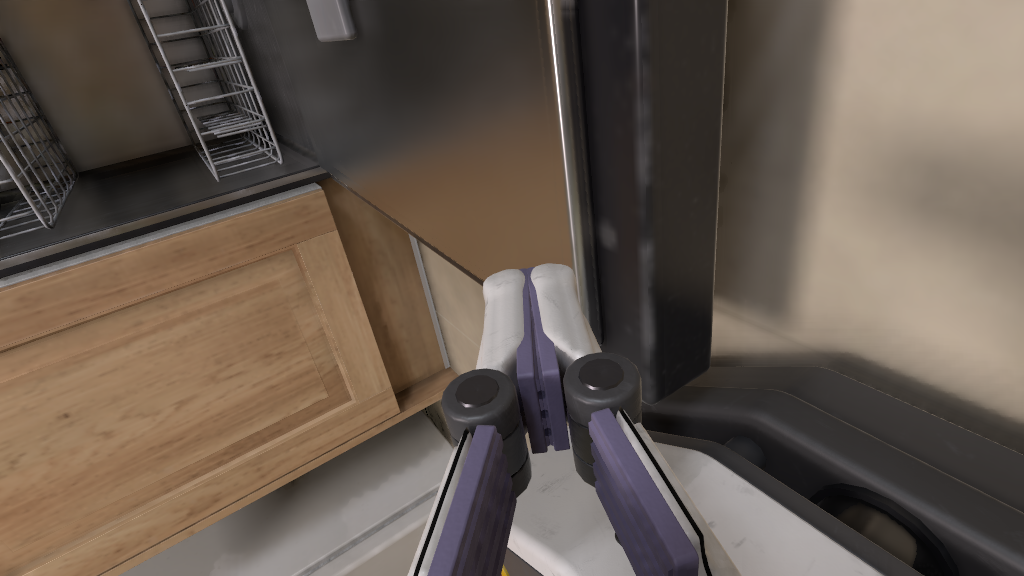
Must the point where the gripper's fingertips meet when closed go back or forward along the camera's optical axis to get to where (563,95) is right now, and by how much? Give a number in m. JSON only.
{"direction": "forward", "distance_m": 0.098}

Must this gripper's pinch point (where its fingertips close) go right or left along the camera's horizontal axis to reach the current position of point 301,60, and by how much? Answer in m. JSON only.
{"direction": "left", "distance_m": 0.268}

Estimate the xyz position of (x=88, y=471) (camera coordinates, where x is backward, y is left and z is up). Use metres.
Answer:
(-0.783, 0.644, -0.279)

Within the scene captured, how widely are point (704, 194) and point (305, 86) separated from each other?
0.601 meters

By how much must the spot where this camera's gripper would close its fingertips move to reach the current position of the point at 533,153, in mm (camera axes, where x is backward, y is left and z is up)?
(-134, -5, 82)

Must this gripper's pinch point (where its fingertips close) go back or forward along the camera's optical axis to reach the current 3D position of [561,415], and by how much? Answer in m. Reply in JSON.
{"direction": "back", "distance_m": 0.026}

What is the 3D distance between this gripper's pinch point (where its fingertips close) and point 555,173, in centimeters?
14.2

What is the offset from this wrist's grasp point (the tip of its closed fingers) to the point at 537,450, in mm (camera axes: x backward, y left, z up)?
(20, 1, -25)

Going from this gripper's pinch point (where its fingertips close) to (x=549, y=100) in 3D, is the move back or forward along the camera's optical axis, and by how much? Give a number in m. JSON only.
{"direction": "forward", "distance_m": 0.105}

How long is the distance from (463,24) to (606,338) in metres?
0.194

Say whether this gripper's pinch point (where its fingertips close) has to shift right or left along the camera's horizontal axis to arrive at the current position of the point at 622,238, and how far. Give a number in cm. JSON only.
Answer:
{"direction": "right", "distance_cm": 4.9}

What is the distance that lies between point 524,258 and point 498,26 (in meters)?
0.132

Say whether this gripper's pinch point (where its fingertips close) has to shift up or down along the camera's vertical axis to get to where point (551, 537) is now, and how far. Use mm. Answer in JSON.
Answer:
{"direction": "down", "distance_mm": 116}

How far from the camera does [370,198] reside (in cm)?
60.9

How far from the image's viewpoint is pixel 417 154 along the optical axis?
417 mm

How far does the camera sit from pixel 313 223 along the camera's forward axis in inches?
33.25

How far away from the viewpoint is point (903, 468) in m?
0.252

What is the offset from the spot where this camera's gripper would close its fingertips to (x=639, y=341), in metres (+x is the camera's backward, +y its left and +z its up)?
(-0.145, -0.063, -0.018)

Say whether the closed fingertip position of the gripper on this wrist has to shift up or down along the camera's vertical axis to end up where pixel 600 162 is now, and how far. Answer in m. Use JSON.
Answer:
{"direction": "up", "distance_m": 0.073}

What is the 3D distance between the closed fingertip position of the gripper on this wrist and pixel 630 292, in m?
0.147
